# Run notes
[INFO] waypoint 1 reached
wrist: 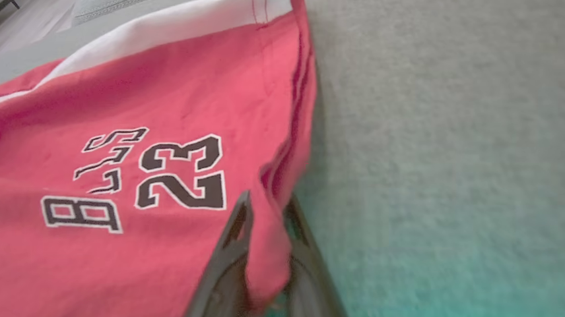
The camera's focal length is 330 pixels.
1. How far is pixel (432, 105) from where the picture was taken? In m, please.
0.11 metres.
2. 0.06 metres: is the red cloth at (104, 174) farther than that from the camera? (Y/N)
Y.
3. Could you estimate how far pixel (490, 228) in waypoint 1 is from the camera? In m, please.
0.08 metres.
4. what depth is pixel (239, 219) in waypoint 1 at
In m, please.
0.09 metres.
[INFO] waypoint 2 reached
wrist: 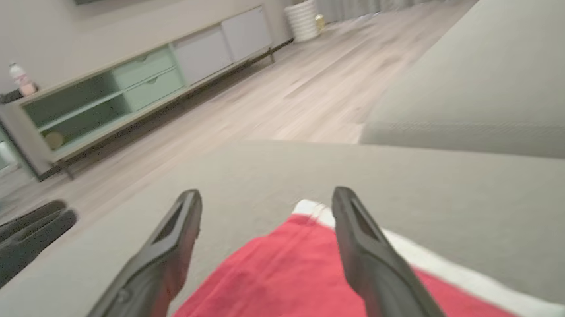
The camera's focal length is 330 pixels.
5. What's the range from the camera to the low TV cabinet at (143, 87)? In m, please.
2.12 metres.
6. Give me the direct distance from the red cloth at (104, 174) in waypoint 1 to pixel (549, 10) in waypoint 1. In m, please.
0.18 metres.
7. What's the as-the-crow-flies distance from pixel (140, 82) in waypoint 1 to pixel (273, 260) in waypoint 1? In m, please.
0.12 metres.
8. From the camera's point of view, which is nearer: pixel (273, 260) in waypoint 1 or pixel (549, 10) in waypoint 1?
Pixel (273, 260) in waypoint 1.
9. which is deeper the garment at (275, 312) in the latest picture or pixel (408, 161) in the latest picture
Pixel (408, 161) in the latest picture.
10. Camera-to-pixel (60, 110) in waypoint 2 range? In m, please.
1.98 metres.
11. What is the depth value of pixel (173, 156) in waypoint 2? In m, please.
1.70 metres.
